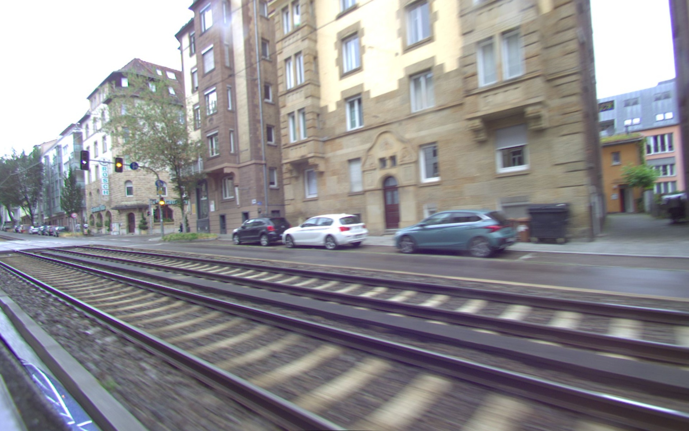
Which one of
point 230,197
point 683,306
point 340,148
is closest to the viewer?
point 683,306

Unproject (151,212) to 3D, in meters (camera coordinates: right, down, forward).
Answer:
(-24.05, -0.19, 45.87)

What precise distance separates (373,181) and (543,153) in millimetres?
7958

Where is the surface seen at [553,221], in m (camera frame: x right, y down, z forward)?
(7.52, 0.26, 12.54)

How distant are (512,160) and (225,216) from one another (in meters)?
21.0

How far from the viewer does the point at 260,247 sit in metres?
18.3

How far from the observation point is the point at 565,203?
13.2 metres

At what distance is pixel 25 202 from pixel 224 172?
6105cm

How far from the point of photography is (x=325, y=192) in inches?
839

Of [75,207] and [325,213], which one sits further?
[75,207]

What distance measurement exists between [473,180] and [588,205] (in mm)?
4251

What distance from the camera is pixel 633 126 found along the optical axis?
48.0m

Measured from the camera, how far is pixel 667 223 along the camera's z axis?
18.8 m

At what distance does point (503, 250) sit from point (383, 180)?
28.5 feet

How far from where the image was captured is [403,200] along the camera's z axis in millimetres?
17651

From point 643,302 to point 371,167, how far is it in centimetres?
1439

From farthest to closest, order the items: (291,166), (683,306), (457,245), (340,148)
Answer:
(291,166) → (340,148) → (457,245) → (683,306)

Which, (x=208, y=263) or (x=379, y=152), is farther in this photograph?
(x=379, y=152)

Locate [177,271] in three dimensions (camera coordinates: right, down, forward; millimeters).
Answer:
(-6118, 2099, 13509)

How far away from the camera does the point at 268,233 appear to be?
1783cm

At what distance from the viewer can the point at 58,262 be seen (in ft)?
65.5

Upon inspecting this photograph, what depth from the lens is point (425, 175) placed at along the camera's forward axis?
17.4 metres
